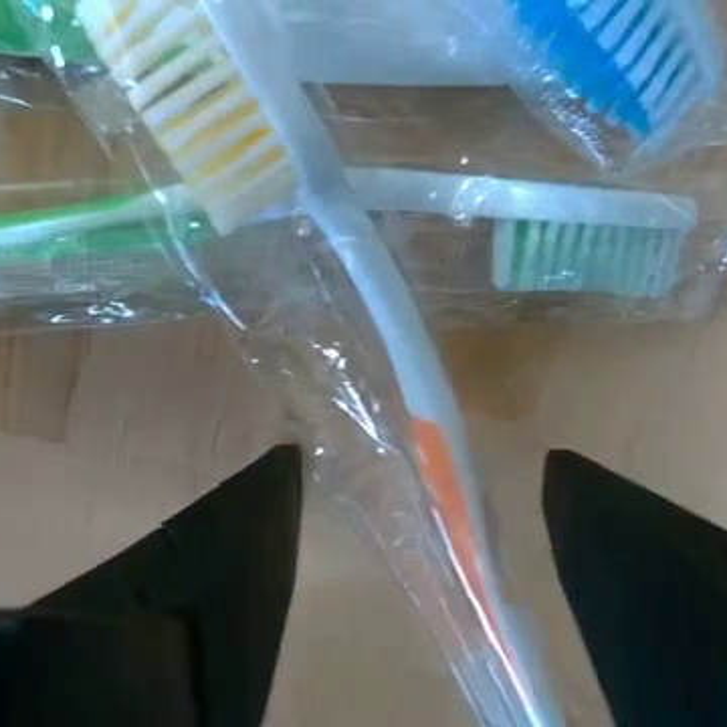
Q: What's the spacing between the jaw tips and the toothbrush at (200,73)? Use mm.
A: Roughly 70 mm
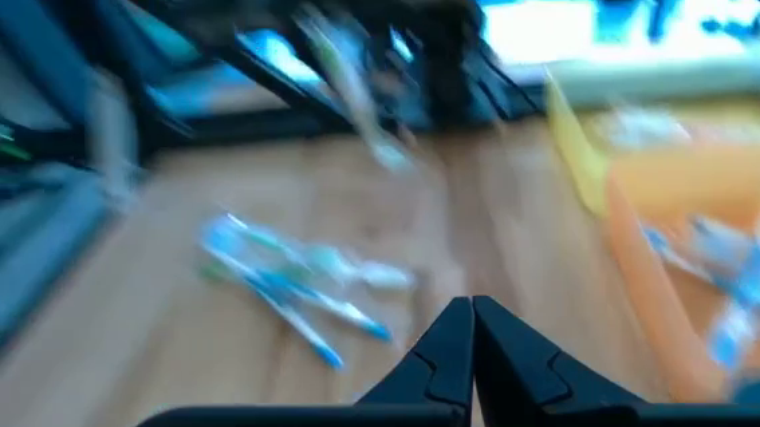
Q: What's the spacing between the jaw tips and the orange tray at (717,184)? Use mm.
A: Roughly 330 mm
